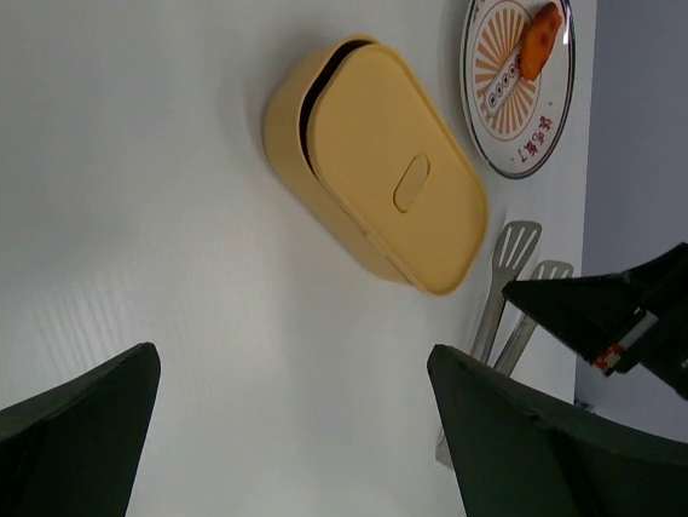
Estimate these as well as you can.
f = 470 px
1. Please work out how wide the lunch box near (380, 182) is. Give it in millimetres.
111 millimetres
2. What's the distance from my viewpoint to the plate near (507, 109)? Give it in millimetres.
461 millimetres
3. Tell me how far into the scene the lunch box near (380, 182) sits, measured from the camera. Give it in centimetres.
31 centimetres
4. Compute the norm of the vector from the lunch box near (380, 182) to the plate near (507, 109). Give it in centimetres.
24 centimetres
